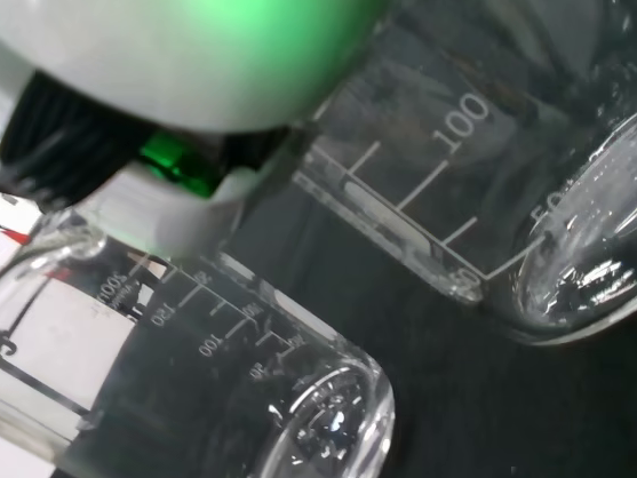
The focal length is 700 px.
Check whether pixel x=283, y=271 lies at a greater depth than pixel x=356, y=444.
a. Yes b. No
a.
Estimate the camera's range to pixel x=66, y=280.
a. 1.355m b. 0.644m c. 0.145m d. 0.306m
c.
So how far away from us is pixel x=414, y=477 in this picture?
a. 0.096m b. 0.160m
b.
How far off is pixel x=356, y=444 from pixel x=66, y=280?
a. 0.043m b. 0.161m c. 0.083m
c.
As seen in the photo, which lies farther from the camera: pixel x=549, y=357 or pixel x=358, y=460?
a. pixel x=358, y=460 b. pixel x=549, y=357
a.
